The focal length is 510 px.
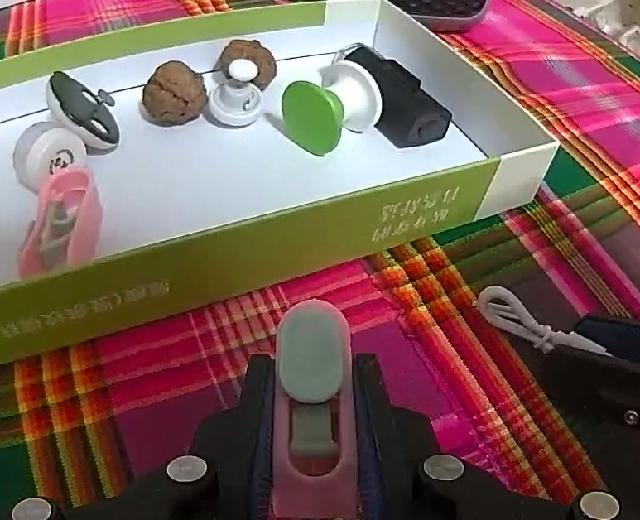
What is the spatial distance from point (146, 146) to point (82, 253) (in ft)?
0.24

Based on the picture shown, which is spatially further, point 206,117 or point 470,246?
point 206,117

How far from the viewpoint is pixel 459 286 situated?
18.3 cm

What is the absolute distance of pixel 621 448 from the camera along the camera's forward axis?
0.14m

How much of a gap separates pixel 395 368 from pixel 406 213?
2.09 inches

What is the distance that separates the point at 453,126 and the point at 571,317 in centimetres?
11.5

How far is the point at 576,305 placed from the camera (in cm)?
18.2

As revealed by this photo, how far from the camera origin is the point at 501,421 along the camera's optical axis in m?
0.15

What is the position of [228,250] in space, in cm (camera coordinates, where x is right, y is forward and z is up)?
(-2.6, 14.7, 0.3)

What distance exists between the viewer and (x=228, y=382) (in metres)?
0.15

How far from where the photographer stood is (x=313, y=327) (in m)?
0.12

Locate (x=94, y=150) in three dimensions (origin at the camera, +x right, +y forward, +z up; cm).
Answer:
(-10.0, 20.8, 4.8)

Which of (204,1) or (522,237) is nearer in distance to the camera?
(522,237)

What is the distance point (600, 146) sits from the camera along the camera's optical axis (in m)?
0.26

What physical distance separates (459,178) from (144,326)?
0.385ft

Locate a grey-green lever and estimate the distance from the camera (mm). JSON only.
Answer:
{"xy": [312, 390], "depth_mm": 106}

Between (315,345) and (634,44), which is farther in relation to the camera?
(634,44)

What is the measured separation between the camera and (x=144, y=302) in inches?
5.80
